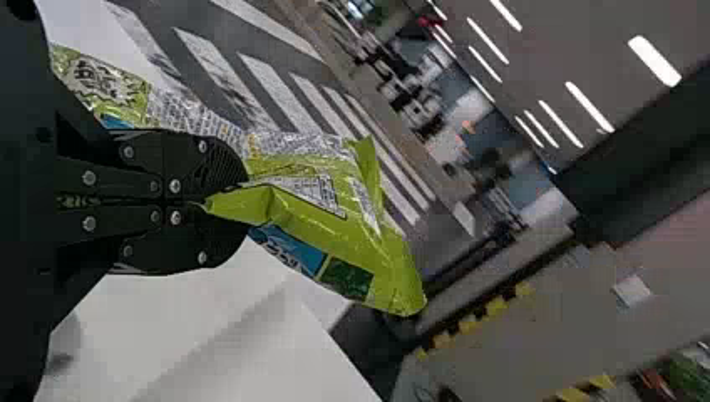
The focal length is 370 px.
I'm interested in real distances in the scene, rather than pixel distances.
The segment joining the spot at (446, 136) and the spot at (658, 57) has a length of 5.5 metres.
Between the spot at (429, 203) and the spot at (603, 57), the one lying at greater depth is the spot at (429, 203).
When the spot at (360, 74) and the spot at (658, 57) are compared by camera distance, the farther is the spot at (360, 74).
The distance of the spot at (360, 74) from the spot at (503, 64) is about 3.3 metres.
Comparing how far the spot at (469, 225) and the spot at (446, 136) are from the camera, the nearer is the spot at (469, 225).
